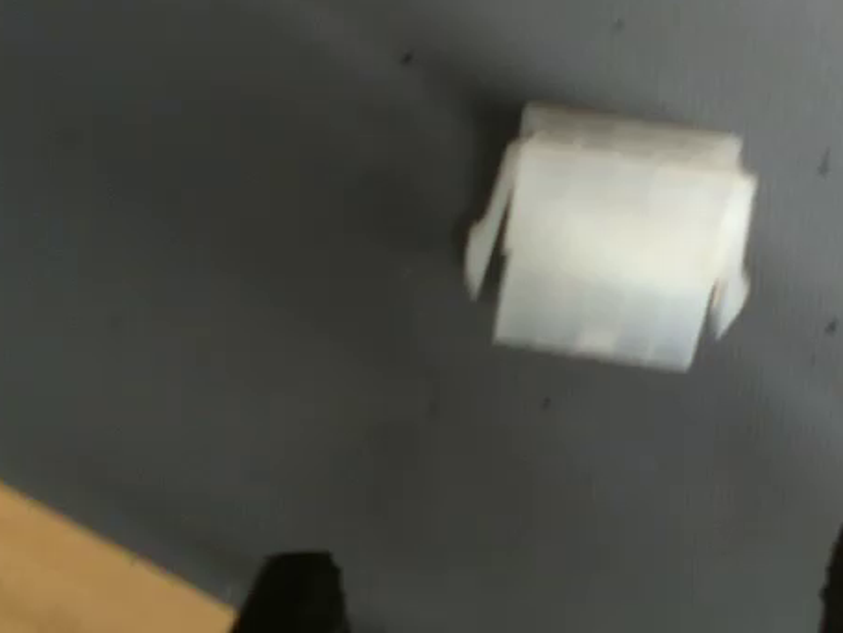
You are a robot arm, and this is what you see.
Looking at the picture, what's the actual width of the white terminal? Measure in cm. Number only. 3.0
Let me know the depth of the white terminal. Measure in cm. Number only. 11.8
